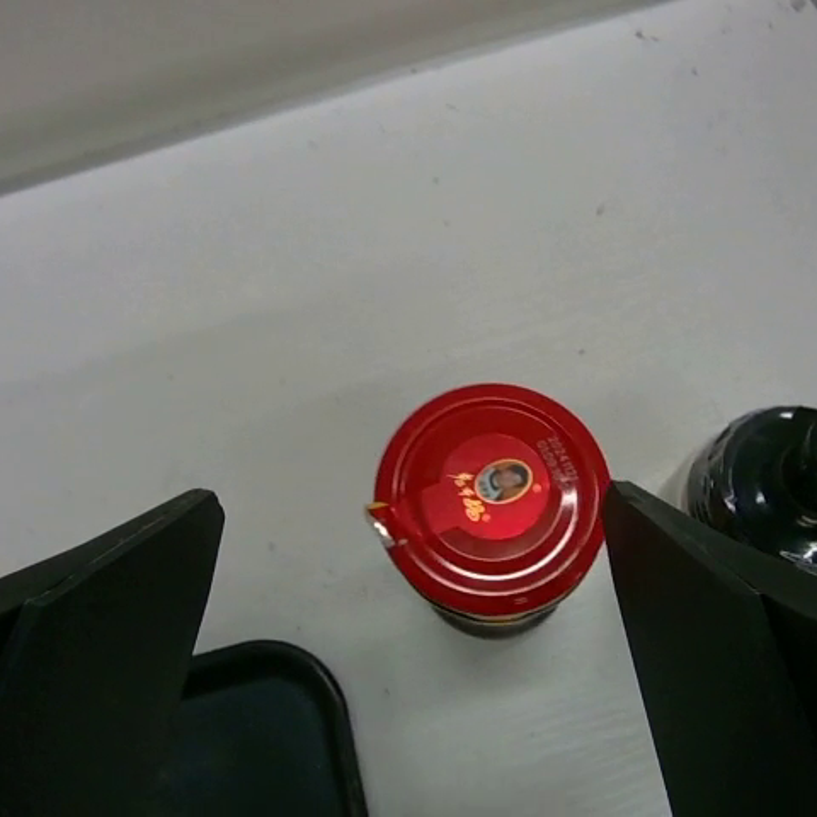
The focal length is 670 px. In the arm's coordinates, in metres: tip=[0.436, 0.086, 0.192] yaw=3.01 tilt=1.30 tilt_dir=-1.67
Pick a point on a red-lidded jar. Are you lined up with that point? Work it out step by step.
Red-lidded jar: at (491, 477)
Where the gripper would land, going straight down: (426, 536)
Error right in the image ≈ 0.018 m
Error up in the image ≈ 0.017 m
Image right, in the arm's axes = (cos(yaw), sin(yaw)) = (cos(3.01), sin(3.01)) = (-0.991, 0.131)
Image up, in the arm's axes = (-sin(yaw), cos(yaw)) = (-0.131, -0.991)
Move = error right × image right + error up × image up = 0.018 × (-0.991, 0.131) + 0.017 × (-0.131, -0.991) = (-0.020, -0.014) m
New position = tip + move = (0.436, 0.086) + (-0.020, -0.014) = (0.416, 0.072) m
Distance to move = √((-0.020)² + (-0.014)²) = 0.024 m
Lined up (within 0.02 m)? 0.024 ≥ 0.02, so no
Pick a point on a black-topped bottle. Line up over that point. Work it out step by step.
Black-topped bottle: at (800, 484)
Where the gripper would land, going straight down: (426, 536)
Error right in the image ≈ 0.103 m
Error up in the image ≈ 0.014 m
Image right, in the arm's axes = (cos(yaw), sin(yaw)) = (cos(3.01), sin(3.01)) = (-0.991, 0.131)
Image up, in the arm's axes = (-sin(yaw), cos(yaw)) = (-0.131, -0.991)
Move = error right × image right + error up × image up = 0.103 × (-0.991, 0.131) + 0.014 × (-0.131, -0.991) = (-0.104, 0.000) m
New position = tip + move = (0.436, 0.086) + (-0.104, 0.000) = (0.332, 0.086) m
Distance to move = √((-0.104)² + 0.000²) = 0.104 m
Already lined up (within 0.02 m)? 0.104 ≥ 0.02, so no
